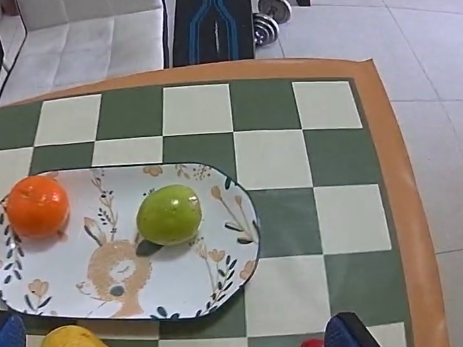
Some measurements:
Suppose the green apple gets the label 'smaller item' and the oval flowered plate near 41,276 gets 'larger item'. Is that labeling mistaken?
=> No.
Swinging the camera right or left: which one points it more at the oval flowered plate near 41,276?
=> Left.
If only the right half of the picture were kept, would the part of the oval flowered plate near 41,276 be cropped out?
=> Yes.
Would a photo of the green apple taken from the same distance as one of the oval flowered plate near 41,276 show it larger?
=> No.
